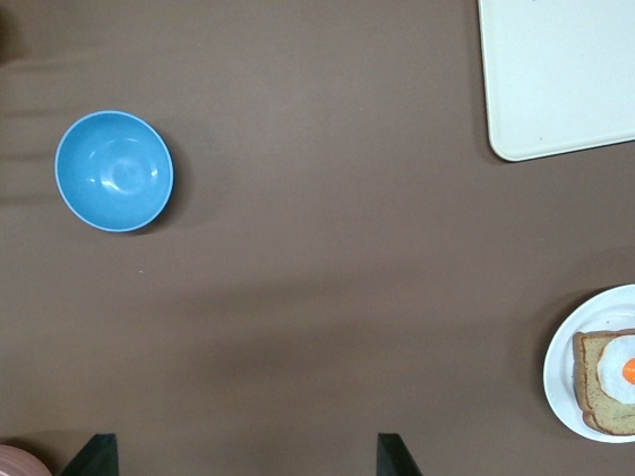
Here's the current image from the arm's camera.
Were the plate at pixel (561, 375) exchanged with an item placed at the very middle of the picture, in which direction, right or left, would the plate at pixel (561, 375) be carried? Left
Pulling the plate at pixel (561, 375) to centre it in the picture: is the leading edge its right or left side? Left
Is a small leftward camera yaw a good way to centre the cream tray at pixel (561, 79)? No
